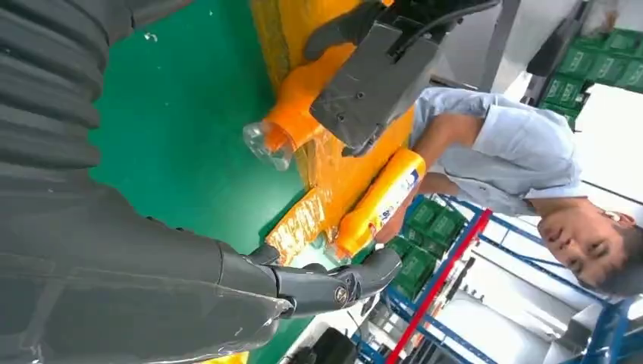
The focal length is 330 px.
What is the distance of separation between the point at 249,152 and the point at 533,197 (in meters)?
0.74

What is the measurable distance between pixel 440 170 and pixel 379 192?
1.353 ft

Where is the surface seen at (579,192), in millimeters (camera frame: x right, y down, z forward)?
(596, 20, 750)

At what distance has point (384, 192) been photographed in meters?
0.63

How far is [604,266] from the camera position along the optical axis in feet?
2.20

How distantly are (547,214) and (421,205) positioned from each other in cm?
183.6

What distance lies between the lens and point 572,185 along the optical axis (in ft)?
2.49

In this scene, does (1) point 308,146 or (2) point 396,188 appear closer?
(1) point 308,146

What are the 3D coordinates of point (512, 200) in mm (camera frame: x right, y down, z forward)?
(514, 44, 875)

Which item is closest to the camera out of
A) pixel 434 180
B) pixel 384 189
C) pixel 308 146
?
pixel 308 146

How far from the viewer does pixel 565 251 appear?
0.73 m

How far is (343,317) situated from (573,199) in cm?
69.3

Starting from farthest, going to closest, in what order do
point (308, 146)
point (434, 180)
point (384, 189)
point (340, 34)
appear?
point (434, 180)
point (384, 189)
point (308, 146)
point (340, 34)

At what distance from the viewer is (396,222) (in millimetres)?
756

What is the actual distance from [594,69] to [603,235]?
7.038 feet

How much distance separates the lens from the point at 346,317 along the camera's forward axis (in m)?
1.04

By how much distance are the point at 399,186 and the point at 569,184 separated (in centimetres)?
44.6

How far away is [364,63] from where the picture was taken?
0.833 ft

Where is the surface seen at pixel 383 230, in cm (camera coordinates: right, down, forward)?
(13.8, 10.3, 73.7)

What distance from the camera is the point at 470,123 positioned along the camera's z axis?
2.512 ft

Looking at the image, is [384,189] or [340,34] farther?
[384,189]

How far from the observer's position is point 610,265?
665mm

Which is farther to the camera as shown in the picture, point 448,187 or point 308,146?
point 448,187
